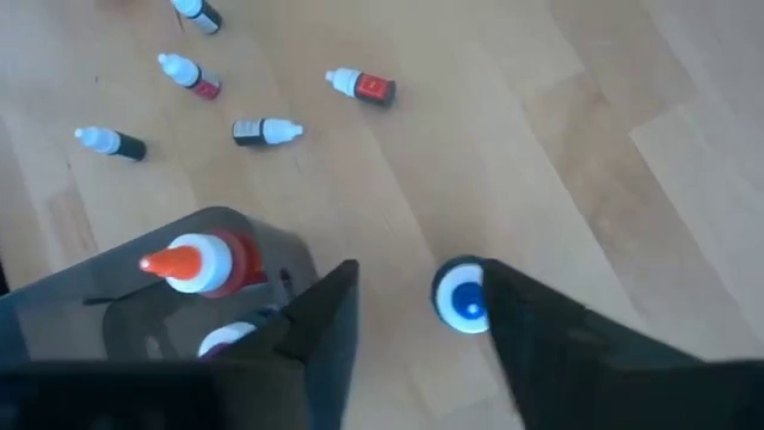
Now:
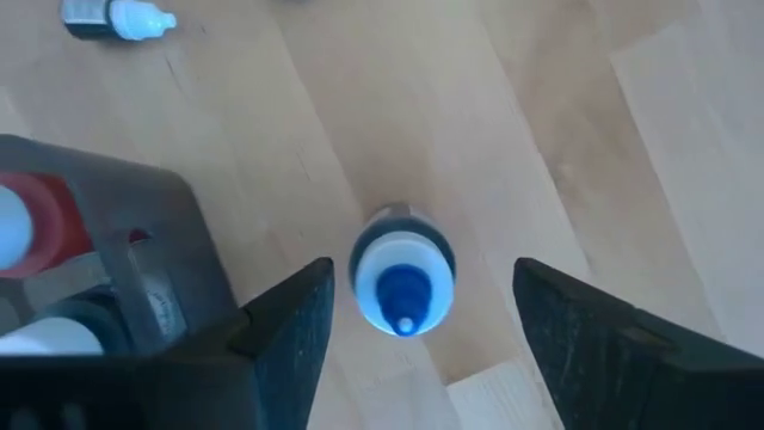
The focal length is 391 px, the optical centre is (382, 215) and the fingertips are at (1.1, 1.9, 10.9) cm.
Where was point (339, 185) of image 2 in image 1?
[417, 239]
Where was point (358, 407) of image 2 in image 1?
out of view
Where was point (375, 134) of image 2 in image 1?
[444, 199]
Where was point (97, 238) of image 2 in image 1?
[269, 274]
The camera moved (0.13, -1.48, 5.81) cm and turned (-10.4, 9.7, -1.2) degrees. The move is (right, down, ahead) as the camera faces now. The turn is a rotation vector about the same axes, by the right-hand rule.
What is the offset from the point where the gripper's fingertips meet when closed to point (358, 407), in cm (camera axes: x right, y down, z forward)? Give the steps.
In image 1: out of view, so can't triangulate
Depth ~ 20.9 cm
Right of the camera = (x - centre x) * depth / focal length = (358 - 382) * 20.9 / 391 = -1.3 cm
Down from the camera = (y - centre y) * depth / focal length = (407 - 215) * 20.9 / 391 = 10.3 cm
Offset = (right, down, depth) - fingertips = (-1.3, 10.3, 20.9) - (1.1, 1.9, 10.9) = (-2.4, 8.4, 10.0) cm
Between the fingers? no
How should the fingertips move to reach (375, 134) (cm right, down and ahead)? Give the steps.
In image 1: (444, 199)
Lens distortion: small
Without the rotation = (444, 199) rotated by (10.4, -9.7, 1.2) degrees = (379, 128)
Parallax in y = 128 - 134 = -6 px, too small to triangulate
Depth ~ 19.6 cm
Right of the camera = (x - centre x) * depth / focal length = (375 - 382) * 19.6 / 391 = -0.4 cm
Down from the camera = (y - centre y) * depth / focal length = (134 - 215) * 19.6 / 391 = -4.1 cm
Offset = (right, down, depth) - fingertips = (-0.4, -4.1, 19.6) - (1.1, 1.9, 10.9) = (-1.5, -6.0, 8.7) cm
Between the fingers? no
